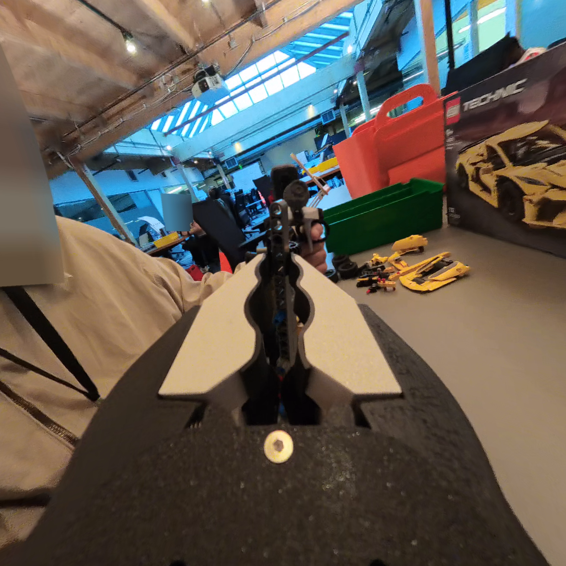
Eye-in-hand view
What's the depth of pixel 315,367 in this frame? 7.0 cm
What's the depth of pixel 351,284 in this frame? 50.9 cm
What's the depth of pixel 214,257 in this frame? 395.1 cm
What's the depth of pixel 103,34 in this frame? 322.4 cm
